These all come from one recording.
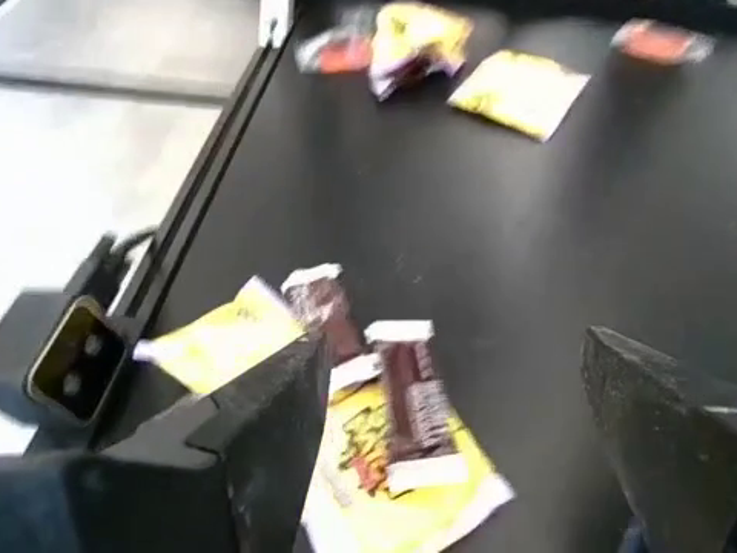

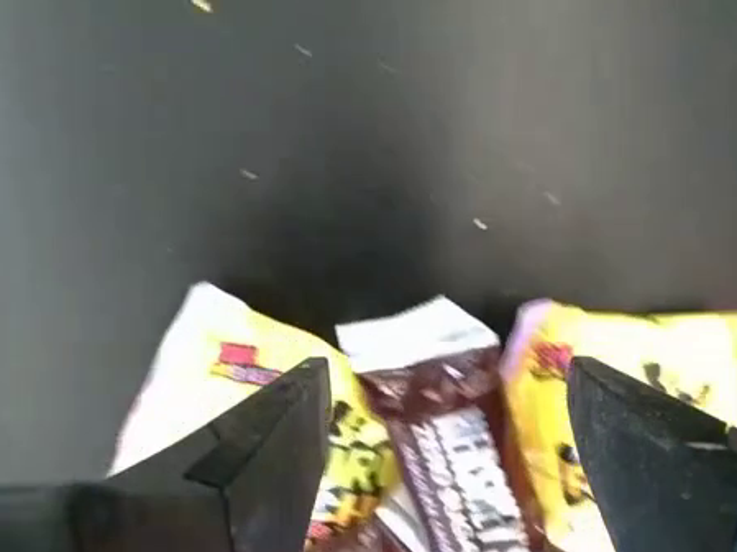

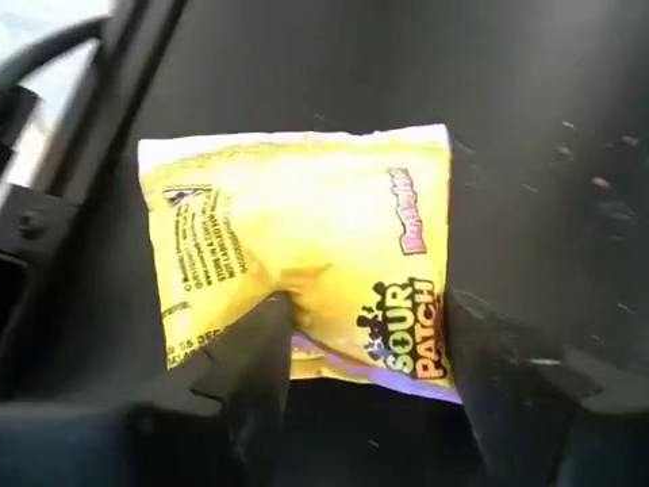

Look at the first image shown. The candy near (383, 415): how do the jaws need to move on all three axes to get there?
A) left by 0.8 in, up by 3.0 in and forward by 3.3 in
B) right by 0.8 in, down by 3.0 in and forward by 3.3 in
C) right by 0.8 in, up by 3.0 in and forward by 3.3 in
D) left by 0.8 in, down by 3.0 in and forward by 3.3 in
D

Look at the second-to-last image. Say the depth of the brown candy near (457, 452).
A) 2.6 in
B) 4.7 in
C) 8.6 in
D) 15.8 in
B

